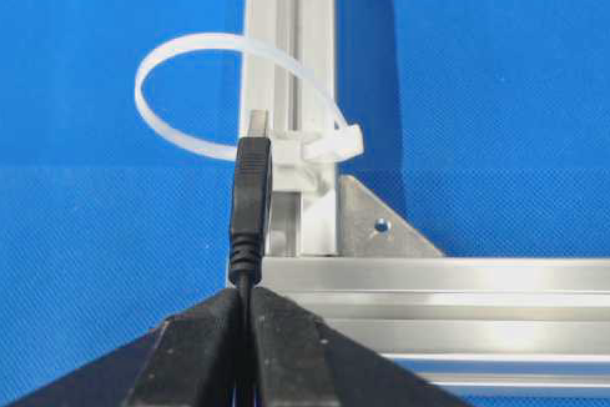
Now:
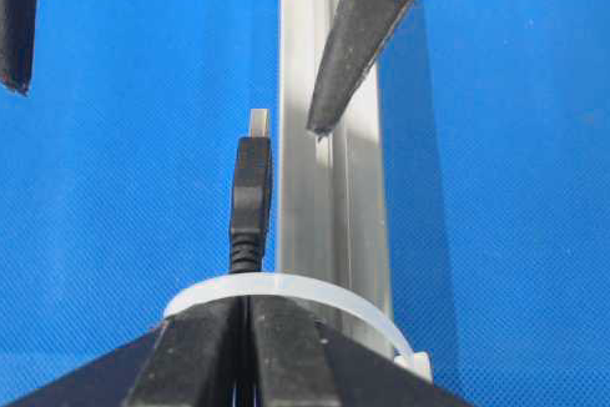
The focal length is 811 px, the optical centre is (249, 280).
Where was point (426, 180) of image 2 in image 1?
[383, 26]
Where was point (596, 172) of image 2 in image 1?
[534, 17]
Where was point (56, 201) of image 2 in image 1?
[63, 49]
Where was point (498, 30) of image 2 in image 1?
out of view
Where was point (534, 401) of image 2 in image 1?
[466, 194]
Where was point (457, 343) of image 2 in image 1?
[402, 152]
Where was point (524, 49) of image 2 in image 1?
out of view
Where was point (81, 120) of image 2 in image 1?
out of view
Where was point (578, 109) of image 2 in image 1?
out of view
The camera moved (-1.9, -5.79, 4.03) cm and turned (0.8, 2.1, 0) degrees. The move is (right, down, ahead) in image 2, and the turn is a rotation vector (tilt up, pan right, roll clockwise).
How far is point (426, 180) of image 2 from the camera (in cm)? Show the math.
Match in image 1: (383, 26)
Lens distortion: small
Without the rotation = (383, 26) rotated by (-0.8, -2.1, 0) degrees = (352, 40)
Disparity in y = 40 - 180 = -140 px
Pixels from centre = 40 - 280 = -240 px
Depth = (focal length * move down - pixels from centre * move ahead) / disparity = (811 * (-5.79) - (-240) * 4.03) / (-140) = (-4695.69 - (-967.2)) / (-140) = -3728.49 / (-140) = 26.6 cm
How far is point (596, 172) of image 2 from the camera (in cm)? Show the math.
Match in image 1: (534, 17)
Lens distortion: small
Without the rotation = (534, 17) rotated by (-0.8, -2.1, 0) degrees = (500, 33)
Disparity in y = 33 - 172 = -139 px
Pixels from centre = 33 - 280 = -247 px
Depth = (focal length * move down - pixels from centre * move ahead) / disparity = (811 * (-5.79) - (-247) * 4.03) / (-139) = (-4695.69 - (-995.41)) / (-139) = -3700.28 / (-139) = 26.6 cm
